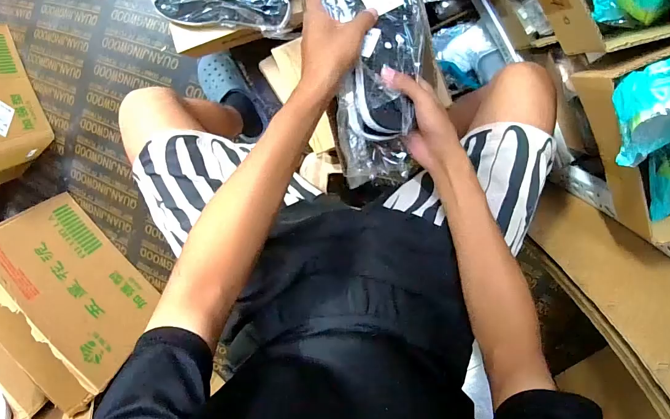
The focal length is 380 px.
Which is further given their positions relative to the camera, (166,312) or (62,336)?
(62,336)

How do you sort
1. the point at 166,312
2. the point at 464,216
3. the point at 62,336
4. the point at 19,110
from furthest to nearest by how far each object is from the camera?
1. the point at 19,110
2. the point at 62,336
3. the point at 464,216
4. the point at 166,312

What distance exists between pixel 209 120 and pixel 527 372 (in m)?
0.581

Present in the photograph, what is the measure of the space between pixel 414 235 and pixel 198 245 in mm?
283

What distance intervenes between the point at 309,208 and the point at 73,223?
3.127ft

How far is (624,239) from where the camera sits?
45.4 centimetres

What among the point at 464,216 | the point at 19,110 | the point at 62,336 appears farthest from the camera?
the point at 19,110

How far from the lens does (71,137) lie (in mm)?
1025

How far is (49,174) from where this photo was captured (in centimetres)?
105.5

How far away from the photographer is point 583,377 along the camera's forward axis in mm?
1085

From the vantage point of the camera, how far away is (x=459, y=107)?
2.065ft

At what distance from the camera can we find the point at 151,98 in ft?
1.513

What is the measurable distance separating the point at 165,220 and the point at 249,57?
854 millimetres

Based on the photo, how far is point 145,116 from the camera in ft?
1.524

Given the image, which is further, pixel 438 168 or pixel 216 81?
pixel 216 81

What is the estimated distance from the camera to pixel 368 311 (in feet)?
1.535

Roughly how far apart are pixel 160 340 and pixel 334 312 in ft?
0.772

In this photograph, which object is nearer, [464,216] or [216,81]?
[464,216]

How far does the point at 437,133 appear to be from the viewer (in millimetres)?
407

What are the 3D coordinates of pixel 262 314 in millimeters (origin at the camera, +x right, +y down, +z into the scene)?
(-93, 137, 474)

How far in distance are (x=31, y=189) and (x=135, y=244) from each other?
52.0 centimetres

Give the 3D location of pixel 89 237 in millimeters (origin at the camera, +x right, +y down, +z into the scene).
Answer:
(-801, 85, 1049)

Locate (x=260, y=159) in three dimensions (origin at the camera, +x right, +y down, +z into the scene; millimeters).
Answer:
(-71, -48, 356)
